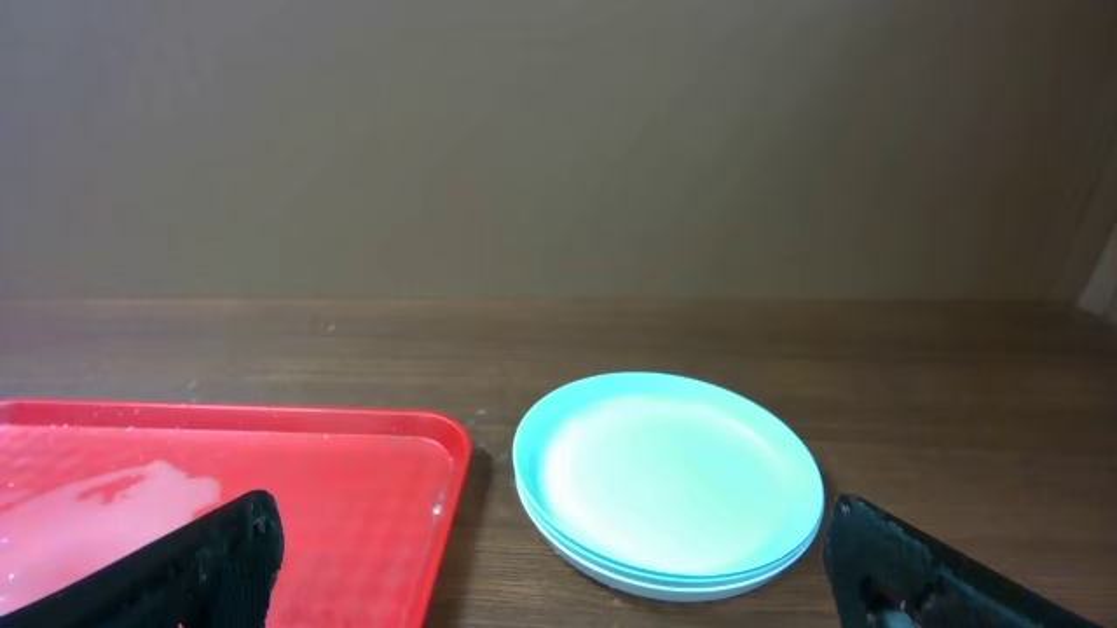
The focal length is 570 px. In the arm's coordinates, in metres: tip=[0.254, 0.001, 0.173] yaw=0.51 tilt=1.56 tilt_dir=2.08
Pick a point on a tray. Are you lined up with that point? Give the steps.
Tray: at (117, 468)
Spot straight below the gripper: below the image
Gap right in the image ≈ -0.298 m
Gap up in the image ≈ 0.226 m
Image right, in the arm's axes = (cos(yaw), sin(yaw)) = (cos(0.51), sin(0.51)) = (0.873, 0.488)
Image up, in the arm's axes = (-sin(yaw), cos(yaw)) = (-0.488, 0.873)
Move = gap right × image right + gap up × image up = -0.298 × (0.873, 0.488) + 0.226 × (-0.488, 0.873) = (-0.370, 0.052) m
Target = tip + move = (0.254, 0.001) + (-0.370, 0.052) = (-0.116, 0.053) m
Distance to move = √((-0.370)² + 0.052²) = 0.374 m
Lined up (within 0.02 m)? 0.374 ≥ 0.02, so no
